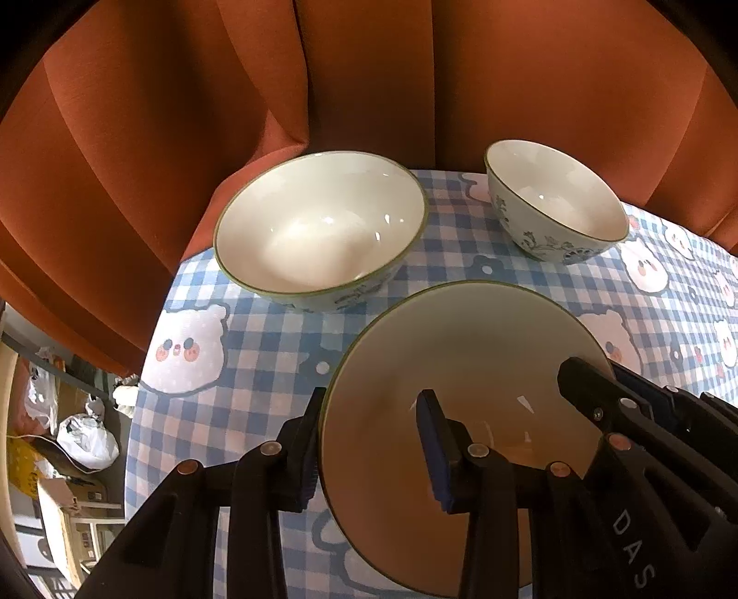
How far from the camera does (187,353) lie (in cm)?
18.6

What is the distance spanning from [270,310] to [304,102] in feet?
0.550

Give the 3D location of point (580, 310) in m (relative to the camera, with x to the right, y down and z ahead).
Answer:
(0.169, -0.010, 0.185)

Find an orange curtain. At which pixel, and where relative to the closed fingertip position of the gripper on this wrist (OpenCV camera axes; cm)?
[369, 83], offset (-0.1, -22.8, 3.9)

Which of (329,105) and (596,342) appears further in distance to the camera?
(329,105)

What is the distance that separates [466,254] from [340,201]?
10.6 centimetres

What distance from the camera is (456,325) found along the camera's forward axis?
11.9 cm

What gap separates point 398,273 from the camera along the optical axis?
0.207 m

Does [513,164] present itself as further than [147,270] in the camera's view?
No

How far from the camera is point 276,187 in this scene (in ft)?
0.574

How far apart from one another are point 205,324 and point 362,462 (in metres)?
0.168

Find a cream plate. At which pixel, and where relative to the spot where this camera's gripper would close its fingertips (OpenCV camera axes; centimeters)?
(461, 364), offset (4.2, -1.5, -0.3)

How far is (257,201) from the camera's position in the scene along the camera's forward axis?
6.66 inches

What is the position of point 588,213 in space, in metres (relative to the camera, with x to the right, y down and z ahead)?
(0.189, -0.095, 0.181)

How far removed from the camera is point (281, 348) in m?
0.184

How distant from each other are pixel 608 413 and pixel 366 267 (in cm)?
17.2

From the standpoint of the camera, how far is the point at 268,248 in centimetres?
18.5

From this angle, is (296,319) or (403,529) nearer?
(403,529)

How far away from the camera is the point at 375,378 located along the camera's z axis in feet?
0.363
